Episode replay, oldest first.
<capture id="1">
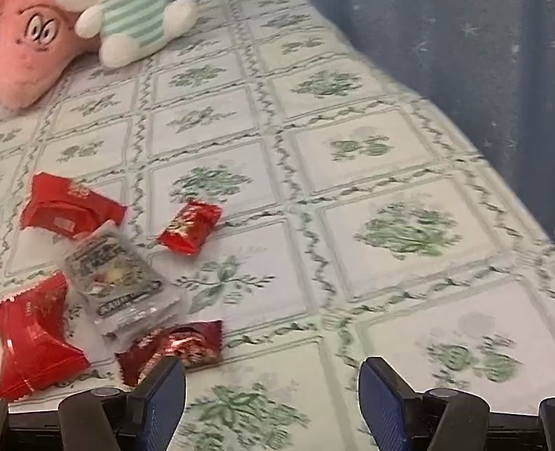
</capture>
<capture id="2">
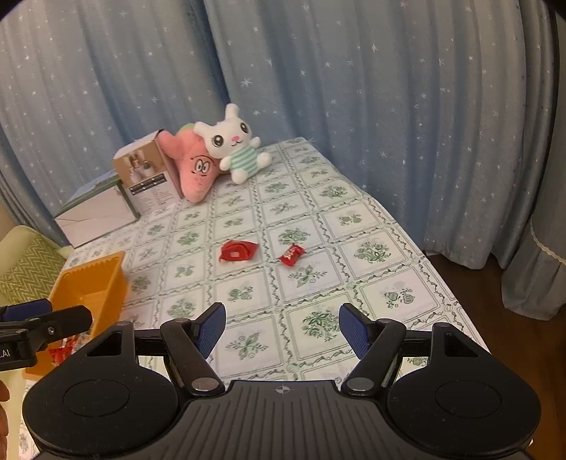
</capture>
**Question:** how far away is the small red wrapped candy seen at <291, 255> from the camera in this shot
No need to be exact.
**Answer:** Around 39 centimeters

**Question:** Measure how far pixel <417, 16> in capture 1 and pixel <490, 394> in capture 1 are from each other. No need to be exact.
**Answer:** Around 72 centimeters

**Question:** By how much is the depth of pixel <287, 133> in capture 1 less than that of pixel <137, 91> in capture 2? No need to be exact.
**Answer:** 32 centimeters

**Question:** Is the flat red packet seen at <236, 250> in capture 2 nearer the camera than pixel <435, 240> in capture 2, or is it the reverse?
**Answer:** The flat red packet seen at <236, 250> in capture 2

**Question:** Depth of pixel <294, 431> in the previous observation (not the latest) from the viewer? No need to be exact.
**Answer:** Around 21 centimeters

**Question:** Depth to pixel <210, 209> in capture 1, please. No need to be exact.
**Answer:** Around 31 centimeters

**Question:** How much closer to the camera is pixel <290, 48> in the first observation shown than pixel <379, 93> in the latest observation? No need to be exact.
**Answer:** 22 centimeters

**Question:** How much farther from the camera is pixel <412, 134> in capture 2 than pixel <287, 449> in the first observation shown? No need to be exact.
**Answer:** 59 centimeters

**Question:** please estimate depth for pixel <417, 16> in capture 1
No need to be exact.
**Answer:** Around 78 centimeters

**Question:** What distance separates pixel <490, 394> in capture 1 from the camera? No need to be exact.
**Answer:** Around 20 centimeters

